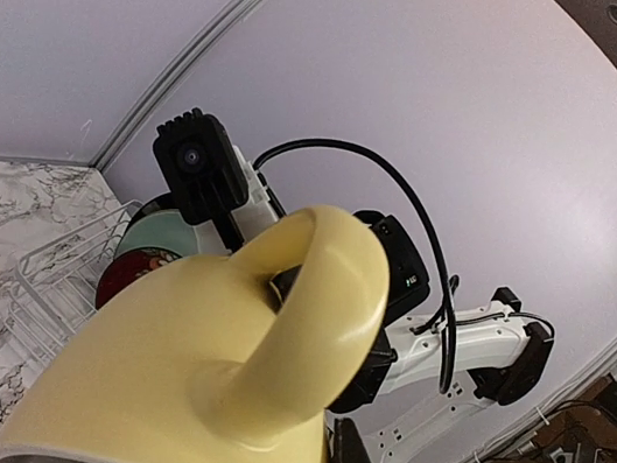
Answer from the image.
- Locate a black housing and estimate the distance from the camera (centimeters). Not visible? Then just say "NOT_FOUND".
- 405,262, 25.2 cm
